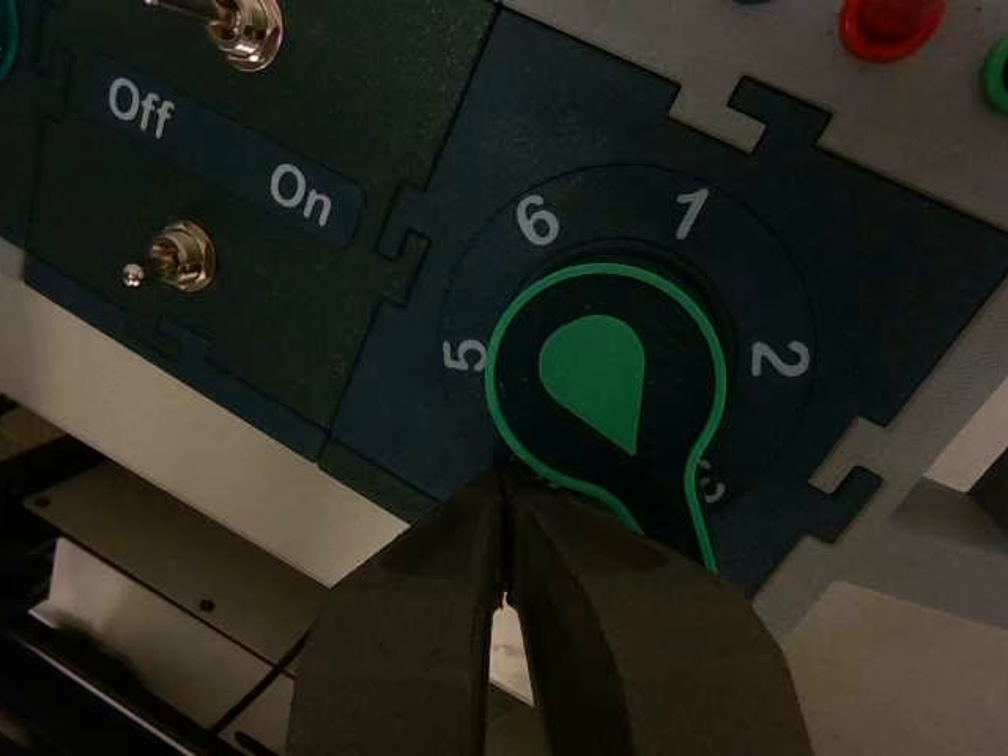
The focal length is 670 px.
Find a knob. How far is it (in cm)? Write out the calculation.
Pixel: (607, 394)
Edge pixels: (487, 405), (721, 419)
Size in the image = √((721 − 487)² + (419 − 405)²) = 234 px
True size ≈ 4.0 cm
Distance = focal length × true size / size in the image = 670 × 4.0 / 234 = 11.5 cm
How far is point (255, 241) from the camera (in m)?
0.155
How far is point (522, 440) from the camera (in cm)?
12.3
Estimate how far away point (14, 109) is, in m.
0.168
